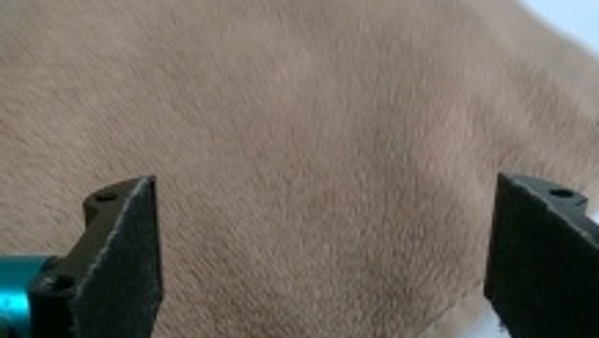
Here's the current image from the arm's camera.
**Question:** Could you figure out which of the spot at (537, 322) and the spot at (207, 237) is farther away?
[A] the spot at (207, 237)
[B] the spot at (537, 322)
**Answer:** [A] the spot at (207, 237)

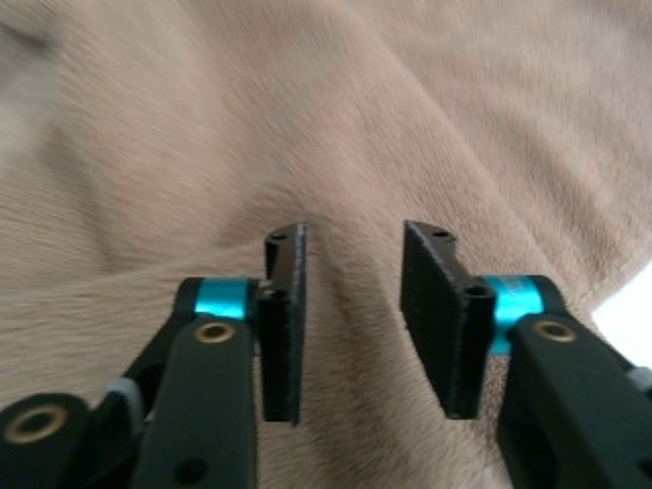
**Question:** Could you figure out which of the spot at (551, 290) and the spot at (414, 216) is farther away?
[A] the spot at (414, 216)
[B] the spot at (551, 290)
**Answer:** [A] the spot at (414, 216)

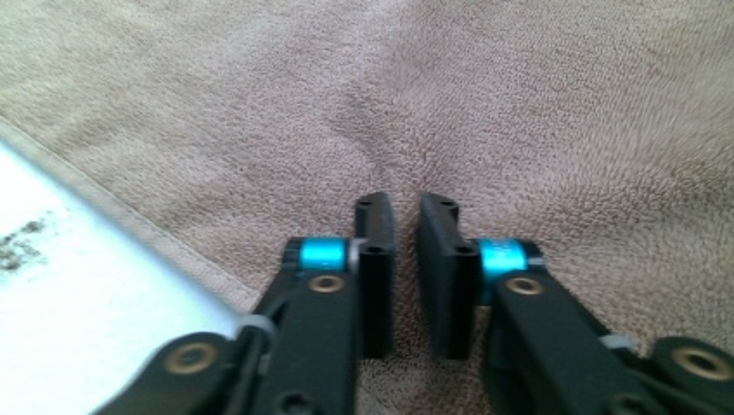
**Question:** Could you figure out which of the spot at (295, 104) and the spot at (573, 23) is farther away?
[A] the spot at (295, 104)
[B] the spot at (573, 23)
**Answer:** [B] the spot at (573, 23)

